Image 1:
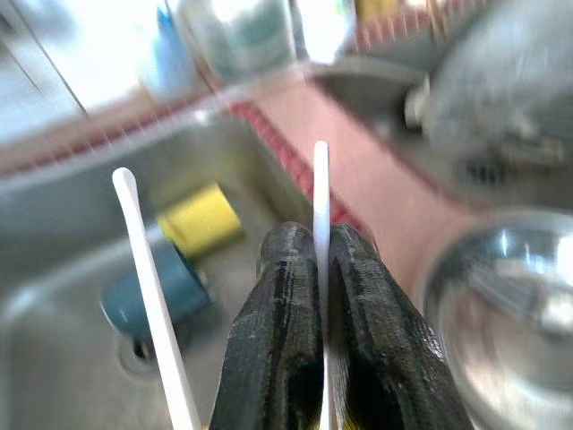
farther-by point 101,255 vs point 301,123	101 millimeters
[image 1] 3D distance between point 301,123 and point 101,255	310 millimeters
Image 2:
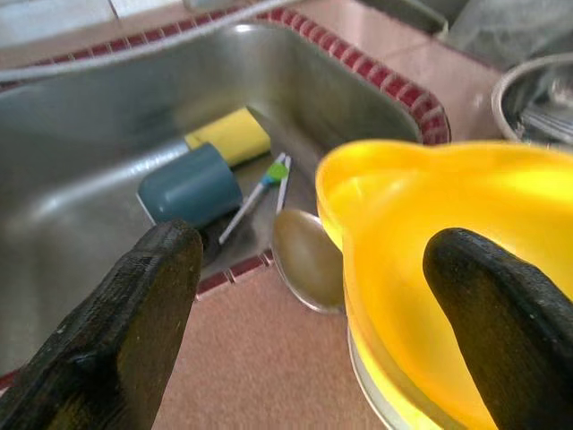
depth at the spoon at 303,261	167 millimeters
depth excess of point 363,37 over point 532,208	205 millimeters
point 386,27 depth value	353 millimeters
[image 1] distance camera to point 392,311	63 millimeters
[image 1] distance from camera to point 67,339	418 millimeters
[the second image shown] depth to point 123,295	66 millimeters
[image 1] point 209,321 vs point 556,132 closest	Point 209,321
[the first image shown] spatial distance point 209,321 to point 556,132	519 millimeters
